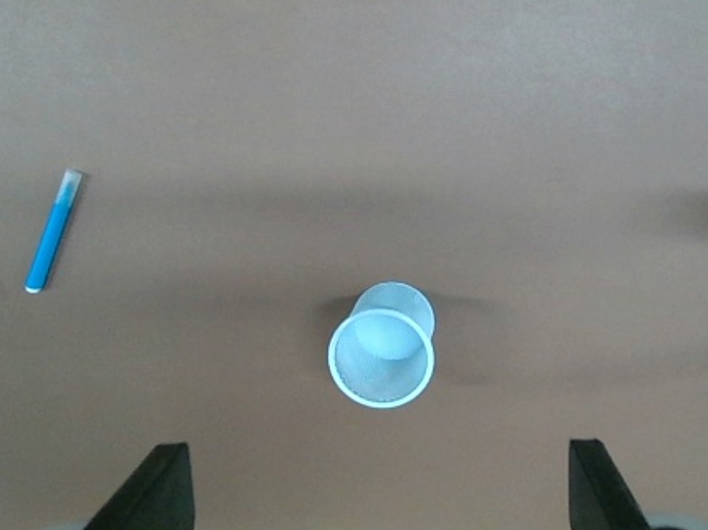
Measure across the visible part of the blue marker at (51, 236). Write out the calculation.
Actual size ≈ 13.1 cm
Edges: (33, 292), (74, 171)
Size in the image = √((74 − 33)² + (292 − 171)²) = 128 px
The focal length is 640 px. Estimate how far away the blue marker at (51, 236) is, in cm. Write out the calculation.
Depth = focal length × actual size ÷ size in the image = 640 × 13.1 ÷ 128 = 65.5 cm
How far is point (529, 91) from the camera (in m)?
0.593
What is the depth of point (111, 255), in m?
0.640
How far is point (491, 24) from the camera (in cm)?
58.3
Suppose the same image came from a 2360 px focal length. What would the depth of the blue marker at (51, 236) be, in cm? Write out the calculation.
Depth = focal length × actual size ÷ size in the image = 2360 × 13.1 ÷ 128 = 241.5 cm
